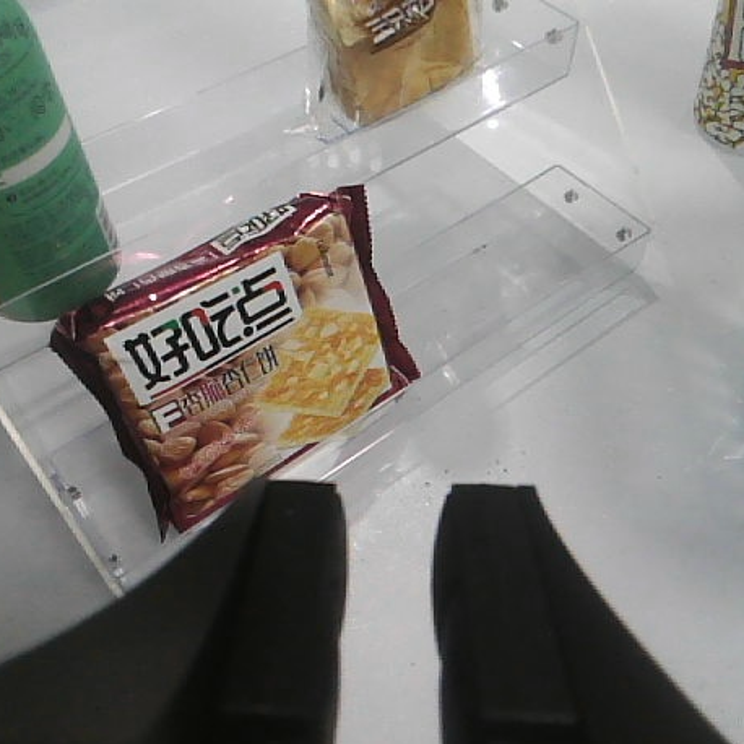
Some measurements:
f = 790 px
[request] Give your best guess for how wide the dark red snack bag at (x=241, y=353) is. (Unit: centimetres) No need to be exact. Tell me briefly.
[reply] The estimated width of the dark red snack bag at (x=241, y=353) is 13 cm.
